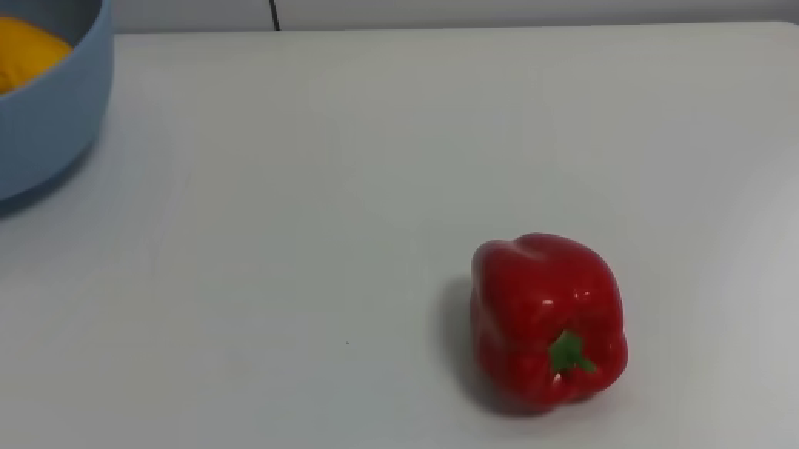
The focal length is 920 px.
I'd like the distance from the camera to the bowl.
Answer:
about 493 millimetres
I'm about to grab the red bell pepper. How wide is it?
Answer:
about 74 millimetres
